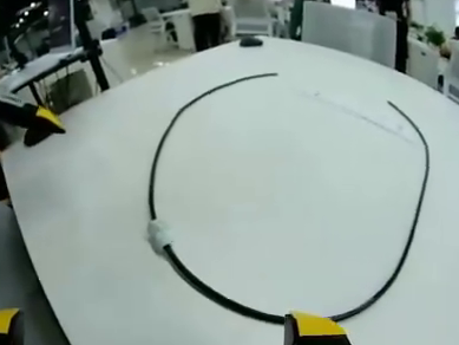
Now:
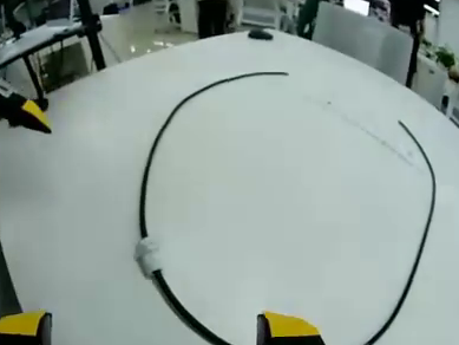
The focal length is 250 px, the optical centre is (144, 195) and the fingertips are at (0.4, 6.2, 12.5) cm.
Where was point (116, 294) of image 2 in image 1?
[131, 271]
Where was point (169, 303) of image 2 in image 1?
[179, 272]
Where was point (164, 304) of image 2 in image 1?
[175, 274]
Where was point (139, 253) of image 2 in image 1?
[150, 233]
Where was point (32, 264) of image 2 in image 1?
[55, 258]
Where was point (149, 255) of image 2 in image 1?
[159, 233]
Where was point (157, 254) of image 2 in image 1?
[167, 231]
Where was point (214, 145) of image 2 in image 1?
[213, 141]
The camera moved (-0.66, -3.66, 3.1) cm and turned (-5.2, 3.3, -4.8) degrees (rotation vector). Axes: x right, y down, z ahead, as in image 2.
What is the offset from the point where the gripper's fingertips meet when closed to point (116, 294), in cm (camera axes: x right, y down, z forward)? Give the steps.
In image 1: (131, 271)
Lens distortion: small
Without the rotation = (131, 271) rotated by (5.2, -3.3, 4.8) degrees = (112, 245)
Parallax in y = 245 - 294 = -49 px
Pixels from centre = 245 - 195 = 50 px
Depth = (focal length · move down - pixels from centre · move ahead) / parallax = (250 · (-3.66) - 50 · 3.1) / (-49) = (-915 - 155) / (-49) = -1070 / (-49) = 21.8 cm
Right of the camera ≈ -2.6 cm
Down from the camera ≈ 9.2 cm
From the fingertips = (right, down, depth) - fingertips = (-2.6, 9.2, 21.8) - (0.4, 6.2, 12.5) = (-3.0, 3.0, 9.3) cm
Would the fingertips close on that exact spot? no
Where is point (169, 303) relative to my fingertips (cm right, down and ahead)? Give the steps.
In image 1: (179, 272)
Lens distortion: small
Without the rotation = (179, 272) rotated by (5.2, -3.3, 4.8) degrees = (158, 249)
Parallax in y = 249 - 303 = -54 px
Pixels from centre = 249 - 195 = 54 px
Depth = (focal length · move down - pixels from centre · move ahead) / parallax = (250 · (-3.66) - 54 · 3.1) / (-54) = (-915 - 167.4) / (-54) = -1082.4 / (-54) = 20.0 cm
Right of the camera ≈ 2.1 cm
Down from the camera ≈ 9.2 cm
From the fingertips = (right, down, depth) - fingertips = (2.1, 9.2, 20.0) - (0.4, 6.2, 12.5) = (1.7, 3.0, 7.5) cm
Would the fingertips close on that exact spot? no
